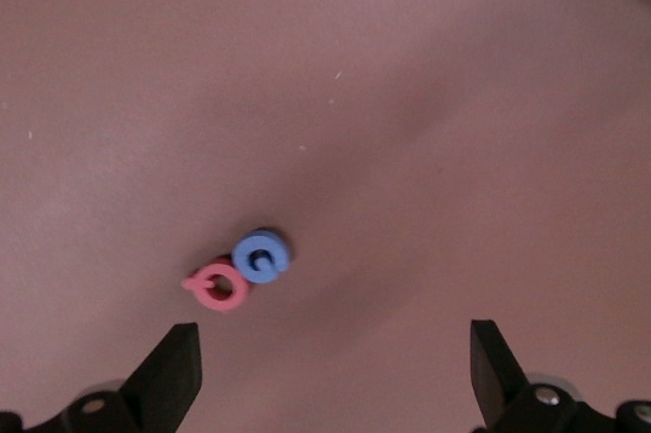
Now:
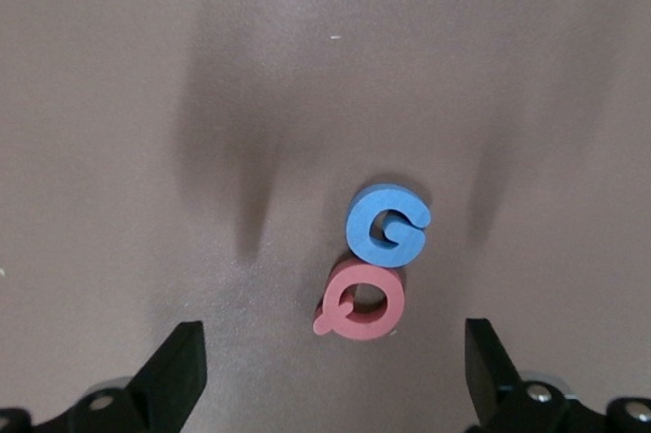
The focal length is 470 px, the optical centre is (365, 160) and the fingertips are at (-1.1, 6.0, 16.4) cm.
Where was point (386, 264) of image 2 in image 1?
[245, 276]
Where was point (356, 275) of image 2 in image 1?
[225, 271]
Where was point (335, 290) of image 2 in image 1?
[208, 271]
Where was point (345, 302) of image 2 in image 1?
[210, 280]
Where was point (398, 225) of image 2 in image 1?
[265, 261]
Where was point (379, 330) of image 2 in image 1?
[217, 307]
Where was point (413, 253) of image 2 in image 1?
[264, 280]
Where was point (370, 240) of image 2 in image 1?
[246, 259]
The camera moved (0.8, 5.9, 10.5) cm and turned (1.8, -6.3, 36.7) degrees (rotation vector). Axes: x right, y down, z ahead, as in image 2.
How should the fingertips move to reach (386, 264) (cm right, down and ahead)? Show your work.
Match in image 1: (245, 276)
Lens distortion: small
Corrected for the turn = (245, 276) rotated by (-1.8, 6.3, -36.7) degrees = (391, 322)
Disparity in y = 322 - 264 = 58 px
Pixels from centre = 322 - 160 = 162 px
Depth = (focal length × move down - pixels from centre × move ahead) / disparity = (470 × 5.9 - 162 × 10.5) / 58 = (2773 - 1701) / 58 = 1072 / 58 = 18.5 cm
Right of the camera = (x - centre x) × depth / focal length = (386 - 365) × 18.5 / 470 = 0.8 cm
Down from the camera = (y - centre y) × depth / focal length = (264 - 160) × 18.5 / 470 = 4.1 cm
From the fingertips = (right, down, depth) - fingertips = (0.8, 4.1, 18.5) - (-1.1, 6.0, 16.4) = (1.9, -1.9, 2.1) cm
If I closed now, would that point be between the fingertips? no
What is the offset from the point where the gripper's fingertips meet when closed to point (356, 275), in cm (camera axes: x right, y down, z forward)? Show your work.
Match in image 1: (225, 271)
Lens distortion: small
Corrected for the turn = (225, 271) rotated by (-1.8, 6.3, -36.7) degrees = (372, 329)
Disparity in y = 329 - 275 = 54 px
Pixels from centre = 329 - 160 = 169 px
Depth = (focal length × move down - pixels from centre × move ahead) / disparity = (470 × 5.9 - 169 × 10.5) / 54 = (2773 - 1774.5) / 54 = 998.5 / 54 = 18.5 cm
Right of the camera = (x - centre x) × depth / focal length = (356 - 365) × 18.5 / 470 = -0.4 cm
Down from the camera = (y - centre y) × depth / focal length = (275 - 160) × 18.5 / 470 = 4.5 cm
From the fingertips = (right, down, depth) - fingertips = (-0.4, 4.5, 18.5) - (-1.1, 6.0, 16.4) = (0.7, -1.5, 2.1) cm
If I closed now, would that point be between the fingertips? no
